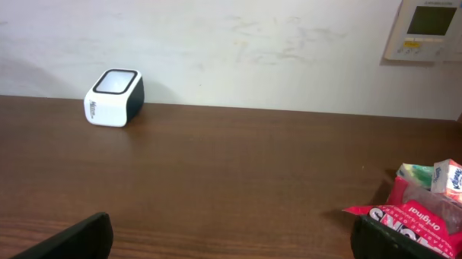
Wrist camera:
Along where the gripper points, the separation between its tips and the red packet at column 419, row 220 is 0.130 m.
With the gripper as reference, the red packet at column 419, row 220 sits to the right.
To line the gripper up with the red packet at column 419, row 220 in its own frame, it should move 0.202 m right and 0.120 m down.
